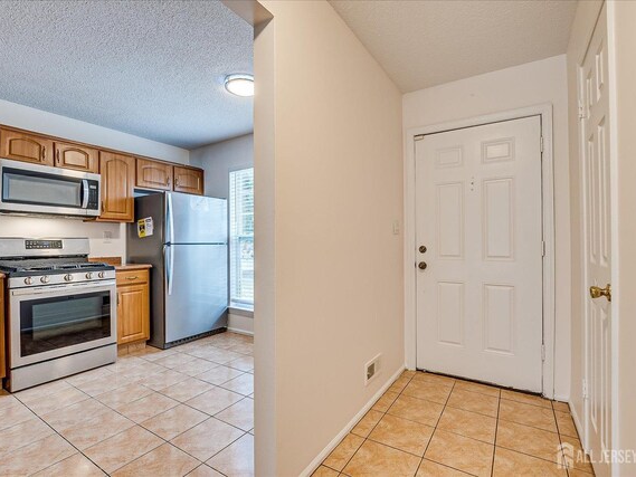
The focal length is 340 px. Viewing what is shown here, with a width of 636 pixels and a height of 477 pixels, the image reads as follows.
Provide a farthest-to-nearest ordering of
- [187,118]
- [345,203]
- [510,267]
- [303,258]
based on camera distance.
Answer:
[187,118]
[510,267]
[345,203]
[303,258]

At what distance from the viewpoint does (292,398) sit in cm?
154

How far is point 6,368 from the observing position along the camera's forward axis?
263 cm

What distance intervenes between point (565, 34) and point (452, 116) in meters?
0.84

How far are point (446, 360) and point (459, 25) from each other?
95.8 inches

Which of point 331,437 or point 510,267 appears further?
point 510,267

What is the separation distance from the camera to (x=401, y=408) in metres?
2.27

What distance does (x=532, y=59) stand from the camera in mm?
2431

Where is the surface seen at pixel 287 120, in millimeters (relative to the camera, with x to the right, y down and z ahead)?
(-137, -534, 1517)

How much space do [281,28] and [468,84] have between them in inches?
73.5

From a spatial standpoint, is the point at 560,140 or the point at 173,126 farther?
the point at 173,126

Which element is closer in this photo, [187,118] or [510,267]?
[510,267]

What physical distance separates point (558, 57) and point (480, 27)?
2.51ft

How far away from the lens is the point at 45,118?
11.0 ft

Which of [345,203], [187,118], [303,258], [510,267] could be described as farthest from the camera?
[187,118]

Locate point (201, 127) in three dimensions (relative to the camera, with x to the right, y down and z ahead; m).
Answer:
(-1.35, -1.29, 3.90)

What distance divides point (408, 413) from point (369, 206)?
1397mm

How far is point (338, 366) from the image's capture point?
6.32 feet

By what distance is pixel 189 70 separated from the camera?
265 centimetres

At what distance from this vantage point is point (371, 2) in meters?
1.86

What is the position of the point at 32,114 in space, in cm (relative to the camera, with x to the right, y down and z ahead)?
(-278, -121, 326)

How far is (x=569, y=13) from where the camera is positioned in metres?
1.94

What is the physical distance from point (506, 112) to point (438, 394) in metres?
2.17
